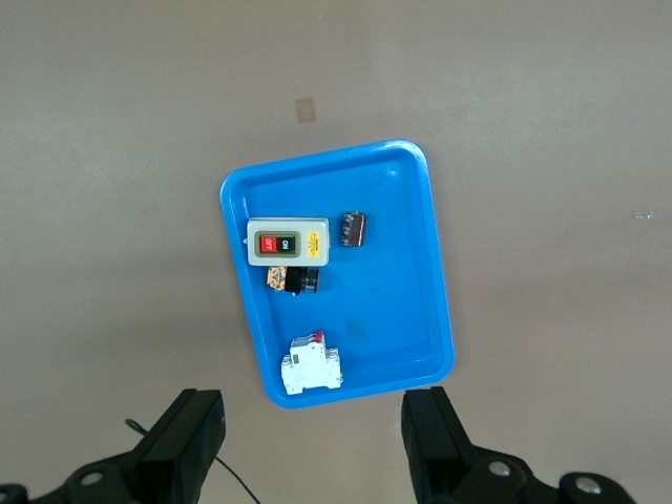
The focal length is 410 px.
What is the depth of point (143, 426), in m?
0.596
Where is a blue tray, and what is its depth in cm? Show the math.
Pixel: (379, 305)
Endpoints: (318, 153), (363, 396)
Apparent size = √((363 − 318)² + (396 − 153)²) = 247 px
Real size ≈ 33.1 cm
Depth = focal length × real size / apparent size = 410 × 33.1 / 247 = 54.9 cm
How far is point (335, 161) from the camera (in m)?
0.509
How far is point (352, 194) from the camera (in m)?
0.538
